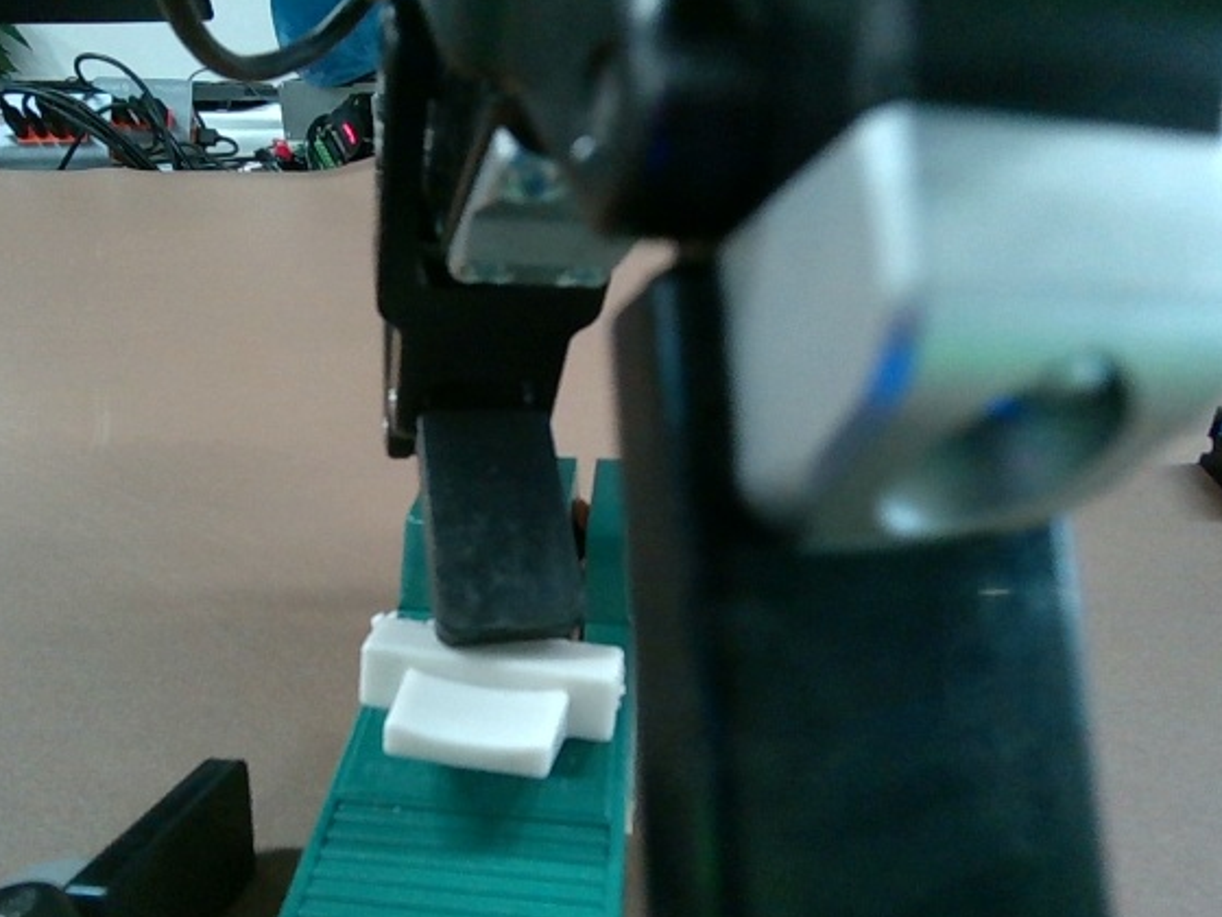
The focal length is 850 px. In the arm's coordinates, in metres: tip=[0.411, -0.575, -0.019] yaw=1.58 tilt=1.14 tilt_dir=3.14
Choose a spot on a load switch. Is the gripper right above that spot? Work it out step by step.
Load switch: pixel (465, 880)
Going straight down, the gripper lands at: (494, 805)
Gap right in the image ~ -0.001 m
Gap up in the image ~ -0.042 m
Image right, in the arm's axes = (cos(yaw), sin(yaw)) = (cos(1.58), sin(1.58)) = (-0.009, 1.000)
Image up, in the arm's axes = (-sin(yaw), cos(yaw)) = (-1.000, -0.009)
Move = gap right * image right + gap up * image up = -0.001 * (-0.009, 1.000) + (-0.042) * (-1.000, -0.009) = (0.042, -0.001) m
New position = tip + move = (0.411, -0.575) + (0.042, -0.001) = (0.453, -0.576) m
Distance to move = sqrt(0.042**2 + (-0.001)**2) = 0.042 m
Lined up (within 0.02 m)? 0.042 >= 0.02, so no
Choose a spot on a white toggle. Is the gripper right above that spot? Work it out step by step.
White toggle: pixel (489, 706)
Going straight down, the gripper lands at: (494, 805)
Gap right in the image ~ 0.002 m
Gap up in the image ~ -0.025 m, ignoring height (the point only appears above the landing spot because of the viewpoint)
Image right, in the arm's axes = (cos(yaw), sin(yaw)) = (cos(1.58), sin(1.58)) = (-0.009, 1.000)
Image up, in the arm's axes = (-sin(yaw), cos(yaw)) = (-1.000, -0.009)
Move = gap right * image right + gap up * image up = 0.002 * (-0.009, 1.000) + (-0.025) * (-1.000, -0.009) = (0.025, 0.002) m
New position = tip + move = (0.411, -0.575) + (0.025, 0.002) = (0.436, -0.573) m
Distance to move = sqrt(0.025**2 + 0.002**2) = 0.025 m
Lined up (within 0.02 m)? 0.025 >= 0.02, so no
